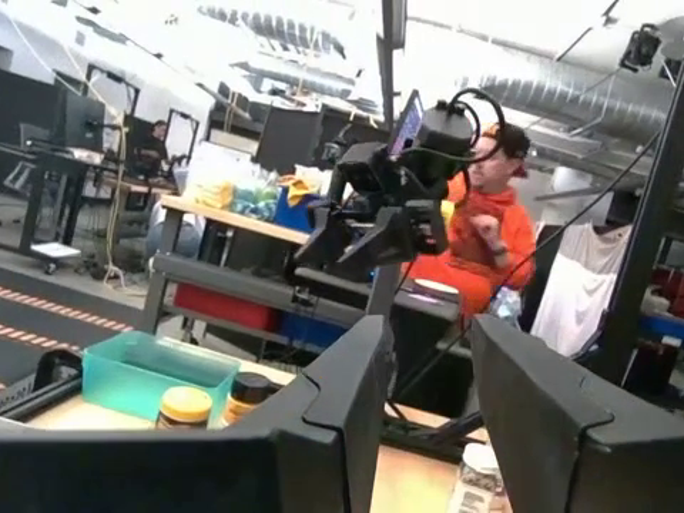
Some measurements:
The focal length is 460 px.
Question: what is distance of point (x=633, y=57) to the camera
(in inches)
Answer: It's roughly 141.3 inches from the lens.

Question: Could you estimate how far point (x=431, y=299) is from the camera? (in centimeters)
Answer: The depth is 130.4 centimeters.

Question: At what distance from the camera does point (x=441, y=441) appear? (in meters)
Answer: I'd estimate 0.712 meters.

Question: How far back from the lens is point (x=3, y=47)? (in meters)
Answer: Looks like 5.010 meters.

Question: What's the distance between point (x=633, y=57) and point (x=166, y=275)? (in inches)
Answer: About 153.0 inches apart.

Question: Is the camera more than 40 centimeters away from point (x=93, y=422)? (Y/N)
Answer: Y

